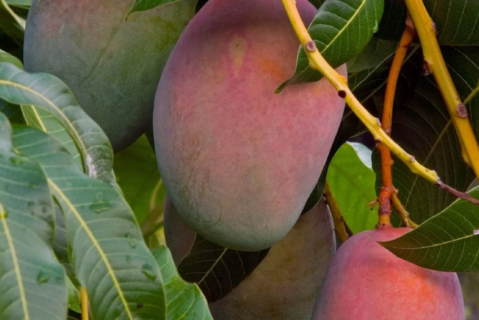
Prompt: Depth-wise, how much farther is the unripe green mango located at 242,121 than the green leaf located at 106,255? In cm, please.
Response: 8.6 cm

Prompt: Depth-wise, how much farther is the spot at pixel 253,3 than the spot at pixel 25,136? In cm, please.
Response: 8.2 cm

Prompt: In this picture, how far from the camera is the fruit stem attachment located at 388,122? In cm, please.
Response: 67.0 cm

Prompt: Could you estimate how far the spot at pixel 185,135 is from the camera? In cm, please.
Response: 60.7 cm

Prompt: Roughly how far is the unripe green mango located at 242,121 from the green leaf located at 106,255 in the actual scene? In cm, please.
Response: 11.8 cm

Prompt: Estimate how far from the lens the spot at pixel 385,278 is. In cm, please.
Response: 63.8 cm

